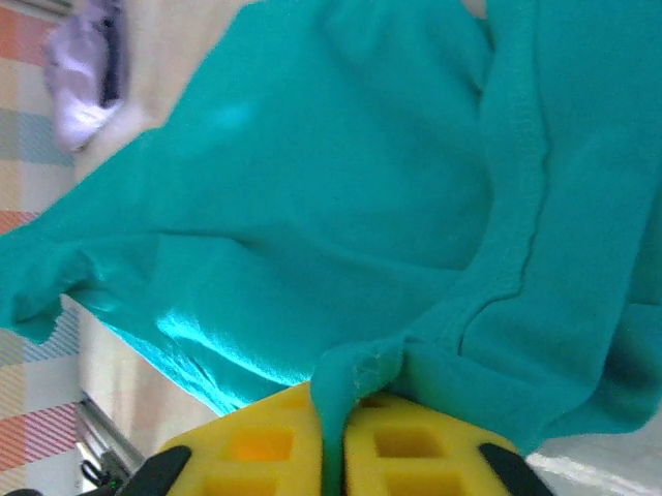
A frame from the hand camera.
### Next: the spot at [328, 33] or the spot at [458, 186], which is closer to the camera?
the spot at [458, 186]

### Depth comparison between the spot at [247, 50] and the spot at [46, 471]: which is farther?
the spot at [46, 471]

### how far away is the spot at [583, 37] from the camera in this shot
5.1 inches

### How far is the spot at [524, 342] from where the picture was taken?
4.5 inches

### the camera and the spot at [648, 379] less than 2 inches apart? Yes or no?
no

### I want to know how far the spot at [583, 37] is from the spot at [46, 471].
37.0 inches

